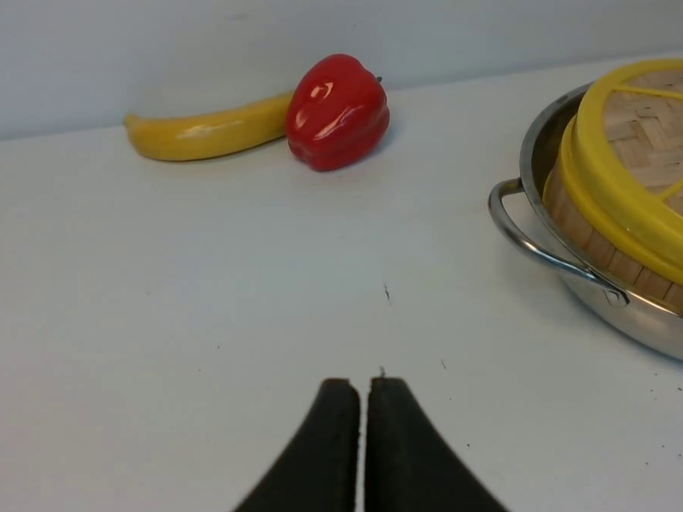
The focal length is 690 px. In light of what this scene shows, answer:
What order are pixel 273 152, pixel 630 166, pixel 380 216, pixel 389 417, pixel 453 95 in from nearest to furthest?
pixel 389 417
pixel 630 166
pixel 380 216
pixel 273 152
pixel 453 95

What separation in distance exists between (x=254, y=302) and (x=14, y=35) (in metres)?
0.30

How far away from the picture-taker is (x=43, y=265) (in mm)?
493

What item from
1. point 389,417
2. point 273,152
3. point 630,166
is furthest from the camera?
point 273,152

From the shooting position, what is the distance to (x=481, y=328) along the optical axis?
0.44 m

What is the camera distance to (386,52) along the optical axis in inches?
24.87

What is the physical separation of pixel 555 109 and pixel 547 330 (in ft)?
0.54

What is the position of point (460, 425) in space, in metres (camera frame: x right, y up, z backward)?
(0.067, -0.096, -0.387)

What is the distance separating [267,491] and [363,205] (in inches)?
18.01

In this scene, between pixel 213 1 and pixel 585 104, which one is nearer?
pixel 585 104

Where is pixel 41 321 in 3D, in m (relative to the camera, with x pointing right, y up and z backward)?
(-0.196, -0.043, -0.454)

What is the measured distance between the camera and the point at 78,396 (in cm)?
41.0

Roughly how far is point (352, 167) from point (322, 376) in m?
0.21

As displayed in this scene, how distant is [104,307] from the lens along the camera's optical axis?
1.514 ft

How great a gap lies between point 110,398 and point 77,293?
0.10 metres

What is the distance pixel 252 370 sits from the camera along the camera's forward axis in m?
0.42

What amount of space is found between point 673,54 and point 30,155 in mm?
630

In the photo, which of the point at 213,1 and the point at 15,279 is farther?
the point at 213,1

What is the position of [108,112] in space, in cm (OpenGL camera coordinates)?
(-20.7, 12.8, -61.6)

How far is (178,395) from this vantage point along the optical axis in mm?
408

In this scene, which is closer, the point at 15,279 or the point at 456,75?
the point at 15,279

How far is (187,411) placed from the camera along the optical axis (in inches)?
15.72

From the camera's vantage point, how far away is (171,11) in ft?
1.85
